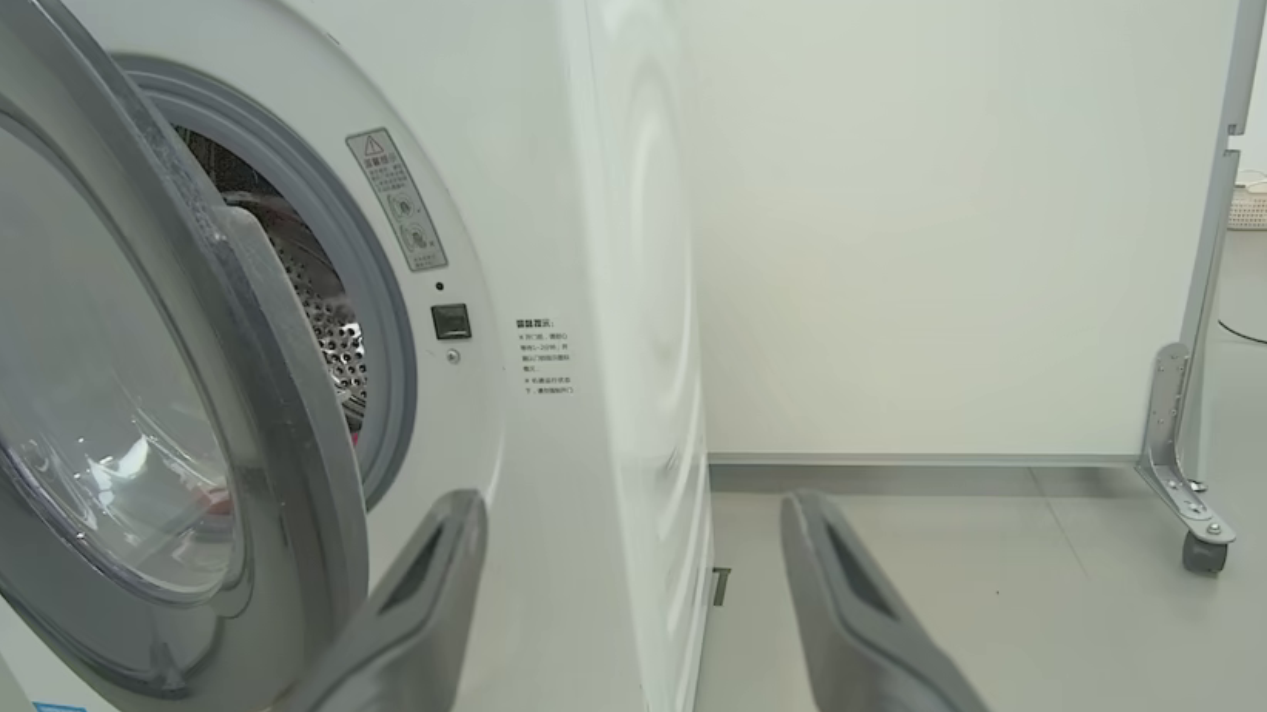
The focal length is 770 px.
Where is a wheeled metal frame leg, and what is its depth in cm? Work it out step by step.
Position in the image: (1210, 535)
Endpoints: (1153, 365), (1202, 573)
Size in the image = sqrt((1202 - 1153)^2 + (573 - 365)^2) = 214 px
True size ≈ 25.1 cm
Distance from the camera = focal length * true size / size in the image = 770 * 25.1 / 214 = 90.3 cm
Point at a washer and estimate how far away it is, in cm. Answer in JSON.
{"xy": [395, 54], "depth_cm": 35.7}
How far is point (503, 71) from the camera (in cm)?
35.2
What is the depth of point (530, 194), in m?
0.376
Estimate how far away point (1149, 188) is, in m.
0.811
